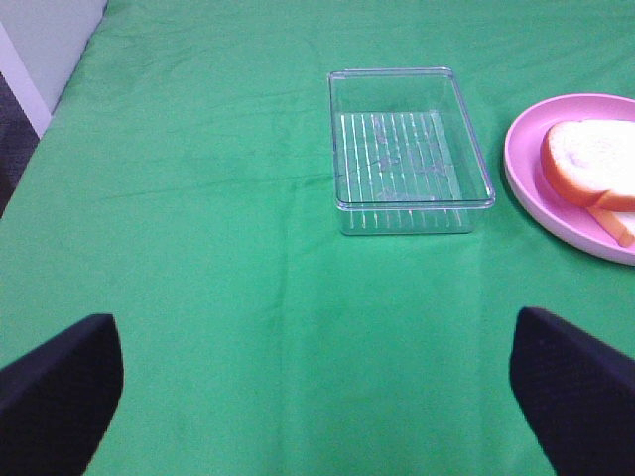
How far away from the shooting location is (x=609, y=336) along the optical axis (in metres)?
0.382

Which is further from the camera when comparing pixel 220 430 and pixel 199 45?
pixel 199 45

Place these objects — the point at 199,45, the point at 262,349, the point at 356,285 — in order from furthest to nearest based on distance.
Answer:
the point at 199,45 → the point at 356,285 → the point at 262,349

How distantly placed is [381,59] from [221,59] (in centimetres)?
20.1

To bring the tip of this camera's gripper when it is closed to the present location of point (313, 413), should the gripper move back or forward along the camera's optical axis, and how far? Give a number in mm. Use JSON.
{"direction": "forward", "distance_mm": 226}

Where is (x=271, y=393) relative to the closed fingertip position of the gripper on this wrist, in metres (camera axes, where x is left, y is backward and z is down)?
(0.032, -0.235, 0.096)

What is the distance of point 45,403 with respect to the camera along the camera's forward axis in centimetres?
8.9

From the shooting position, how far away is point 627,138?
46.5cm

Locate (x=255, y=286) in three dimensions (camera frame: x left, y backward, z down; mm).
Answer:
(50, -411, 59)

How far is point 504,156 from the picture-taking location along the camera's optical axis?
0.470 metres

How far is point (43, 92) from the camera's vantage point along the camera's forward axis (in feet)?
1.827

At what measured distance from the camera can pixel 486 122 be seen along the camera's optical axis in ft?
1.772

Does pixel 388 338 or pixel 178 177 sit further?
pixel 178 177

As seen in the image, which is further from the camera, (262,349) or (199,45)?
(199,45)

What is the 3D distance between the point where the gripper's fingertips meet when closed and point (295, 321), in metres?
0.276

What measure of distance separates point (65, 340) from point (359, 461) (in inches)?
10.90

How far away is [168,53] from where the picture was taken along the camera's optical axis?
629 millimetres

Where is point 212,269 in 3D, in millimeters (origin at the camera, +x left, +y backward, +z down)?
(88, -422, 46)

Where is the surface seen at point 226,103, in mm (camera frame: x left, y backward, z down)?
(102, -564, -130)

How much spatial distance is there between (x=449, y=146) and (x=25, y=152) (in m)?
1.336

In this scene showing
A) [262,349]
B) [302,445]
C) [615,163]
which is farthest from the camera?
[615,163]

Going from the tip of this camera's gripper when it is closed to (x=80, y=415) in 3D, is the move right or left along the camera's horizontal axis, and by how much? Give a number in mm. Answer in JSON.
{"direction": "left", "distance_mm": 48}

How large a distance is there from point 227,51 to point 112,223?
0.291m

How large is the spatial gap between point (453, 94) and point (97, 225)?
0.372m

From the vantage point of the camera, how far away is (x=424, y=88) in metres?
0.540

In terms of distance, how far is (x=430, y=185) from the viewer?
0.479 m

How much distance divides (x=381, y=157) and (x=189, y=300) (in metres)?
0.240
